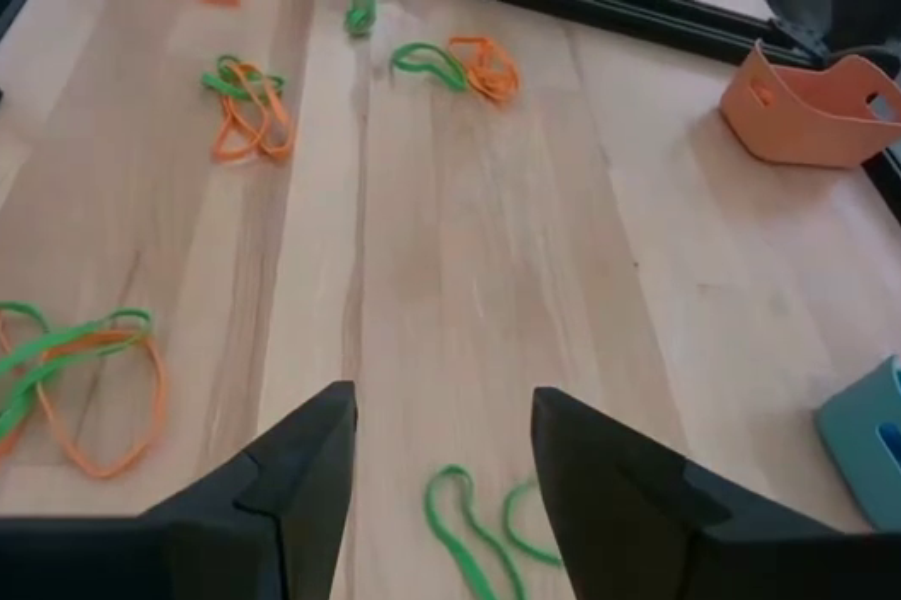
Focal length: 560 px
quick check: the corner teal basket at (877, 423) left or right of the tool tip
Right.
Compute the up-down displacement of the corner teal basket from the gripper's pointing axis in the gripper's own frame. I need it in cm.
Down 10.7 cm.
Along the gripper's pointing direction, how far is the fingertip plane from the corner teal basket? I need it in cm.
About 16.1 cm.
